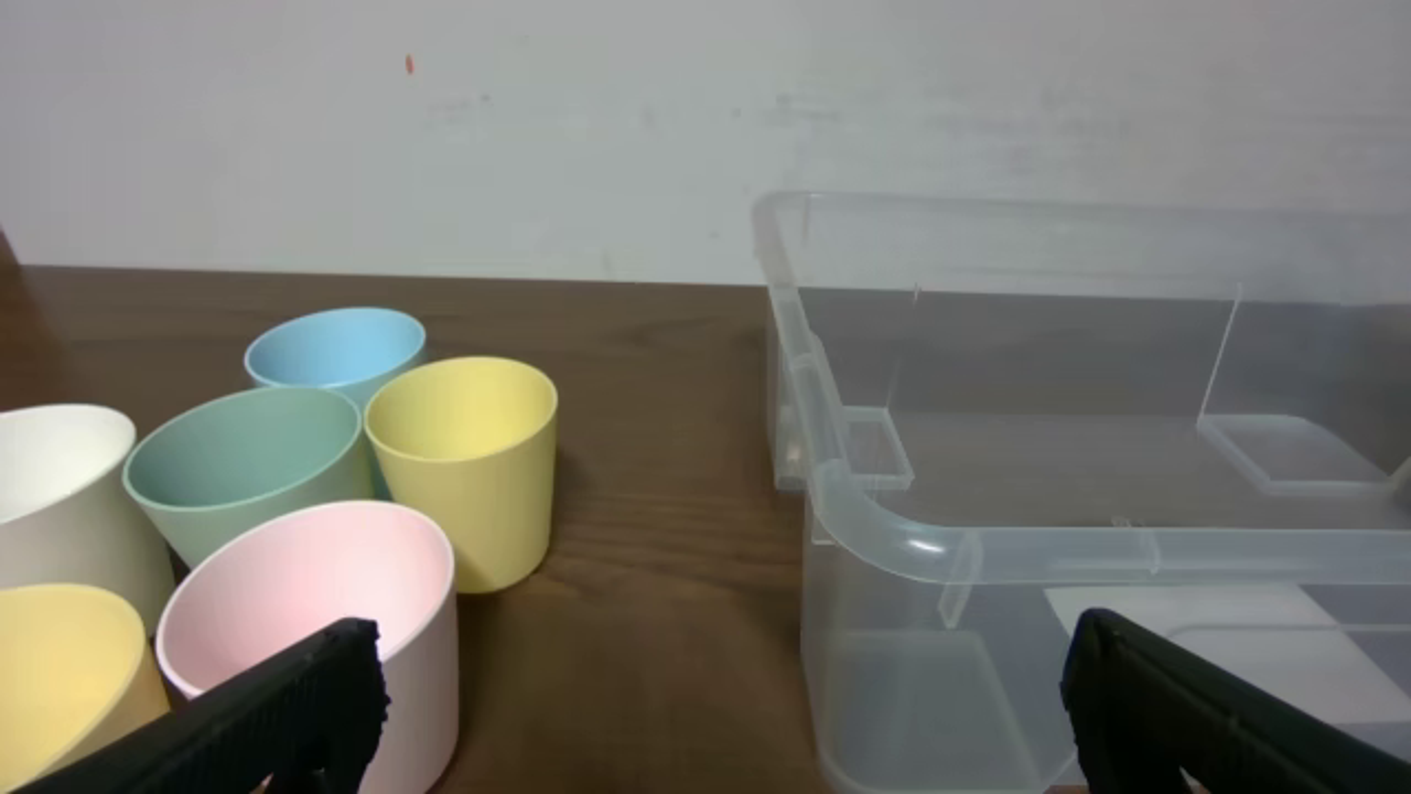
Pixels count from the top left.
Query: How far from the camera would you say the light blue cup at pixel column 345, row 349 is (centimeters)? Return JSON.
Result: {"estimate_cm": 35.9}
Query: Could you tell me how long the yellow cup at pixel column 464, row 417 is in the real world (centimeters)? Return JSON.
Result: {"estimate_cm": 10.2}
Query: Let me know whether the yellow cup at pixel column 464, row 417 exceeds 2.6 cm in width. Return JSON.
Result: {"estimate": true}
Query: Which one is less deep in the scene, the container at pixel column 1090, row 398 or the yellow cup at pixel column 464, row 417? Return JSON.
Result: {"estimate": "yellow cup"}
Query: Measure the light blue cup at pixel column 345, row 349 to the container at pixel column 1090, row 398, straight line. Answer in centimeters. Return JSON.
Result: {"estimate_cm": 43.5}
